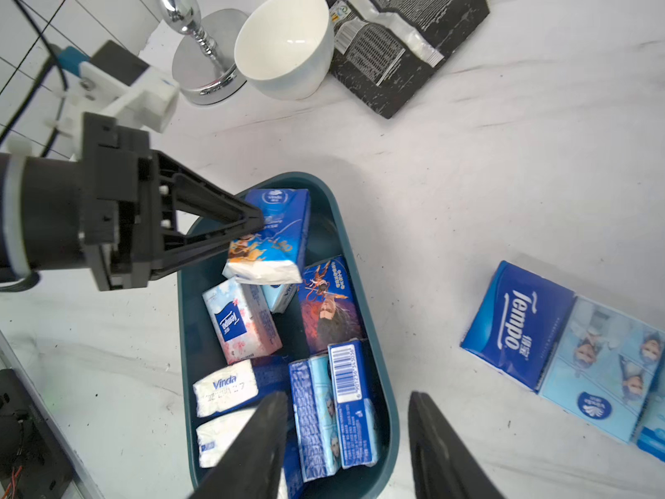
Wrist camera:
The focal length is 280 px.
From this vantage point, how far off is pixel column 114, row 317? 37.2 centimeters
Which is farther out, pixel column 95, row 319 or pixel column 291, row 353? Pixel column 95, row 319
If I drew a straight line from pixel column 654, row 171 to pixel column 511, row 151, how long would it be? 10.6 centimeters
